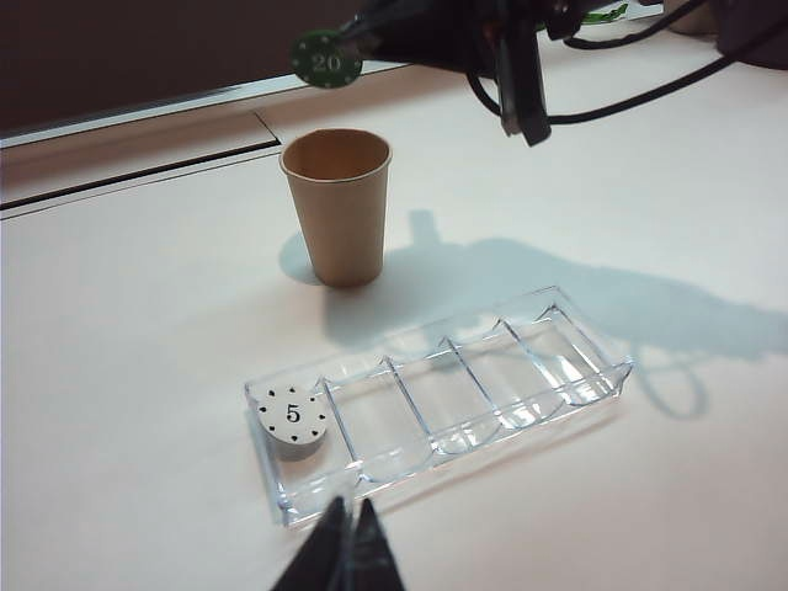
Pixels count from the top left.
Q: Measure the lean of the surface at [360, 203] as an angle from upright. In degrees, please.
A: 9
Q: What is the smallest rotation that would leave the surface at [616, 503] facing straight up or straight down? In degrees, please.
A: 0
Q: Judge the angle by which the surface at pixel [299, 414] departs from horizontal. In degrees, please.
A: 14
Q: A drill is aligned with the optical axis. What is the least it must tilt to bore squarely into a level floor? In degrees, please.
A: 49
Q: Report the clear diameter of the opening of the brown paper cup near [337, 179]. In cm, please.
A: 7.0
